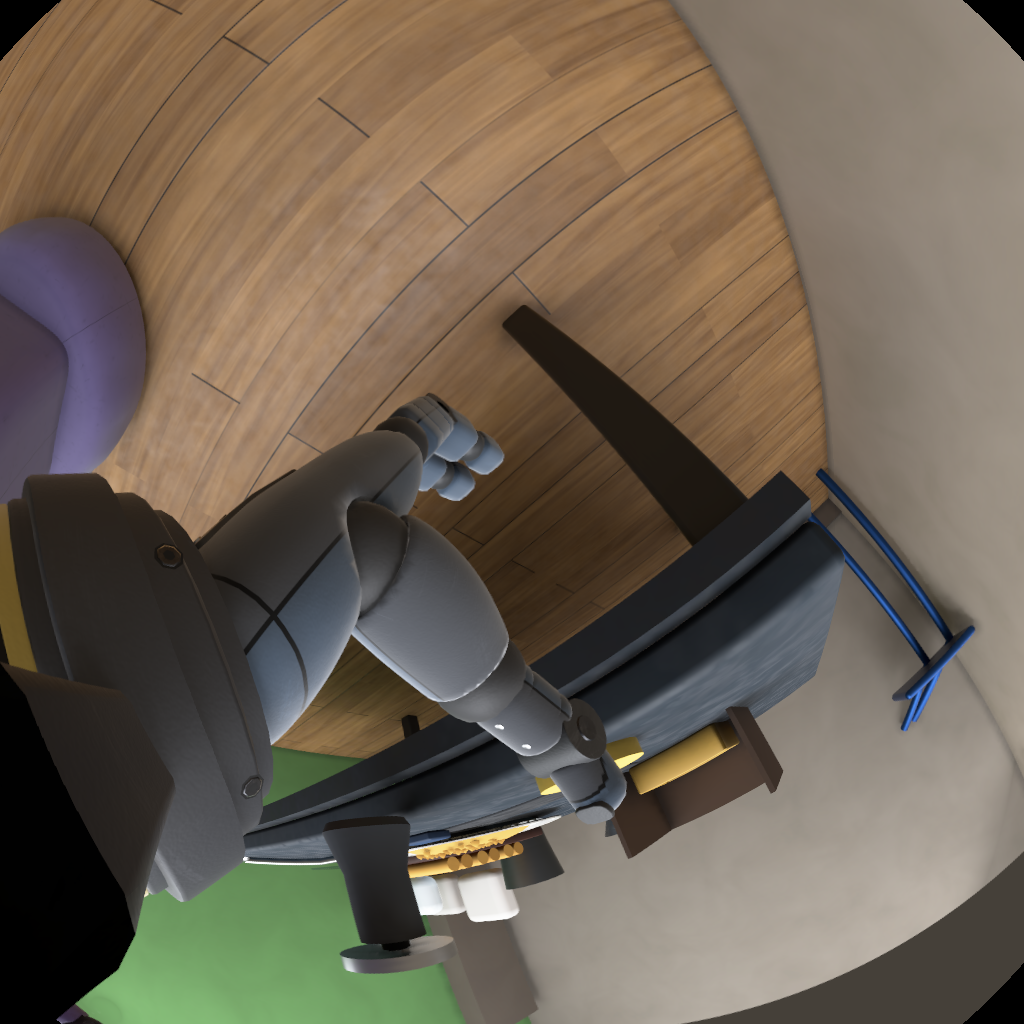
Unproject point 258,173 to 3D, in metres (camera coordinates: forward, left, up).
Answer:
(0.438, 0.436, 0.582)

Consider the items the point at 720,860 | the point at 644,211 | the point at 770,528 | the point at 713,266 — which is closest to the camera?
the point at 770,528

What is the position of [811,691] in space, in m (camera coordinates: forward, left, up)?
(1.531, -1.491, -0.894)

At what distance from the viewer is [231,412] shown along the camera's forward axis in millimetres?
717

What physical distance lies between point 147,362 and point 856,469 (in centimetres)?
237.4

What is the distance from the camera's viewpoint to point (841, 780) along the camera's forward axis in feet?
3.964

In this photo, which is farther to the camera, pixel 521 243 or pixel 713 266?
pixel 713 266

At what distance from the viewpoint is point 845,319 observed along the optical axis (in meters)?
0.821

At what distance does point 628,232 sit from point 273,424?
86.8cm

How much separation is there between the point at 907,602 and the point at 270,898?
3.531m

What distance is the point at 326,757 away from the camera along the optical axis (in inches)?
82.63

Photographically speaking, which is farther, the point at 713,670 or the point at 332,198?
the point at 332,198

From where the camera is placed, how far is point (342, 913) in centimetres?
133.3

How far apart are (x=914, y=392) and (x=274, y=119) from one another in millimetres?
1591

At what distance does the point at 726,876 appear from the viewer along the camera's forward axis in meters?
1.298

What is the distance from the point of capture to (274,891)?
1.192 metres

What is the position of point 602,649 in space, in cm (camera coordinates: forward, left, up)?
(31.0, -7.2, -11.0)

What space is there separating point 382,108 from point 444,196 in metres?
0.214

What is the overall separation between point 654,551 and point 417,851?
130.9cm

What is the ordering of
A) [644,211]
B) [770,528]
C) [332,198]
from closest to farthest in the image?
[770,528] → [332,198] → [644,211]

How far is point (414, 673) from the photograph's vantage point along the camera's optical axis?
0.076m

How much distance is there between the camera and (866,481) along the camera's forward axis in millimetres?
1308

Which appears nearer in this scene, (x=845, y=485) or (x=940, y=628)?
(x=940, y=628)
